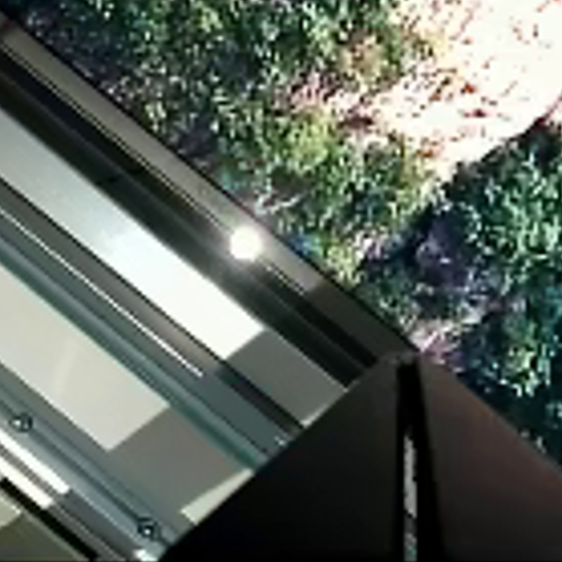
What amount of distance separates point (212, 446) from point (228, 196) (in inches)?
3.92

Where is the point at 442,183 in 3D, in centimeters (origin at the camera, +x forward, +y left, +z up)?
(30.7, -5.4, 3.2)

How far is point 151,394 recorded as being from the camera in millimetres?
353

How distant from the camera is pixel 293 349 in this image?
1.099 ft

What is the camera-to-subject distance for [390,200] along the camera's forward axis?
31.2cm

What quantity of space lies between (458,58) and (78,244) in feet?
0.492

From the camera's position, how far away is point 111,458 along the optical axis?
367mm

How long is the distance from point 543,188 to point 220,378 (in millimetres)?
134

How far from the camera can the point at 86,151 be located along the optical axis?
0.326 meters

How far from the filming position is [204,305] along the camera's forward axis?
1.103 ft

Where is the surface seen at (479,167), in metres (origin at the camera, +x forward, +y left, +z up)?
(0.303, -0.065, 0.037)

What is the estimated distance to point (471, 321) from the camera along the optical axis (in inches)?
12.68

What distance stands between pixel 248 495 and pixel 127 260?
23.4cm

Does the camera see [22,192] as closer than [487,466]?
No

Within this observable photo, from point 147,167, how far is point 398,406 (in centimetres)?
20.3

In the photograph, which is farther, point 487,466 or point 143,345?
point 143,345

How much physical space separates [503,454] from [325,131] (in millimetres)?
200

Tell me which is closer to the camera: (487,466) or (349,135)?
(487,466)

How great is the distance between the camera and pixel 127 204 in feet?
1.082

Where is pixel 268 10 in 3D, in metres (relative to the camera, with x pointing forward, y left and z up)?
(0.298, 0.004, 0.088)

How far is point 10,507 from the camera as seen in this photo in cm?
37.2
